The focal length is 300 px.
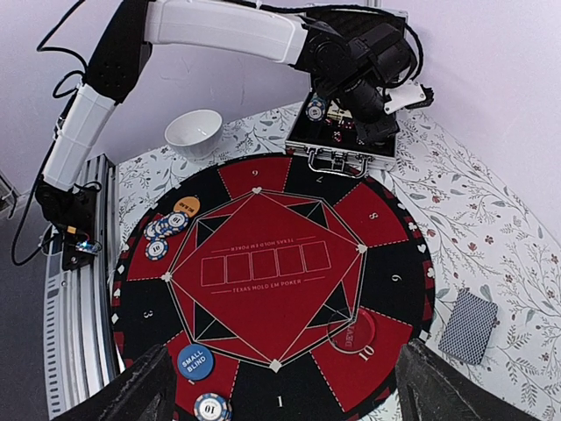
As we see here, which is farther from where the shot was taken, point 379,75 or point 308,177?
point 308,177

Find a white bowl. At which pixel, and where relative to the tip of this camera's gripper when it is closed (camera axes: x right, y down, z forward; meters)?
[194, 132], offset (-0.182, -0.210, 0.489)

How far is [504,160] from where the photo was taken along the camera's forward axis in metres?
0.458

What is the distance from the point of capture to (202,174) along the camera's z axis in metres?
0.548

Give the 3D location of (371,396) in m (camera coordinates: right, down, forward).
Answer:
(0.104, 0.218, 0.291)

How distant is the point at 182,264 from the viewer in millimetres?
427

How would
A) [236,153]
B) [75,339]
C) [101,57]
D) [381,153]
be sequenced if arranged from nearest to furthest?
[101,57], [75,339], [381,153], [236,153]

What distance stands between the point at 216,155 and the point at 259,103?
22.4 cm

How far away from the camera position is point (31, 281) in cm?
41.8

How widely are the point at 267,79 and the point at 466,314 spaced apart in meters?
0.640

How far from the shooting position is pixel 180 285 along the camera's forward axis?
40.4 centimetres

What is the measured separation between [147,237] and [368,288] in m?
0.353

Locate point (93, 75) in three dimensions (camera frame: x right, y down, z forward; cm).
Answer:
(-21.9, -15.4, 27.6)

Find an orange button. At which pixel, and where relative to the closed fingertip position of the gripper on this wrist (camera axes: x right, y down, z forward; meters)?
[186, 206], offset (-0.165, -0.056, 0.401)

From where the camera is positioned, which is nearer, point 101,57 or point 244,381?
point 101,57

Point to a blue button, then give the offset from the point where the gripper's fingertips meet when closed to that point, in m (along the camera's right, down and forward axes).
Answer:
(195, 361), offset (-0.110, 0.139, 0.237)

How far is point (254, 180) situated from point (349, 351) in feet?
1.067

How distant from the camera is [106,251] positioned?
45.2 cm

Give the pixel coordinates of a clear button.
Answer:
(352, 331)

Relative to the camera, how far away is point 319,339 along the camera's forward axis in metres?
0.343

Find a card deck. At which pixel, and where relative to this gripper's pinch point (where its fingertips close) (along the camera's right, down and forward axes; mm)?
[469,327], offset (234, 96, 210)

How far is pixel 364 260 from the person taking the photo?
16.04 inches
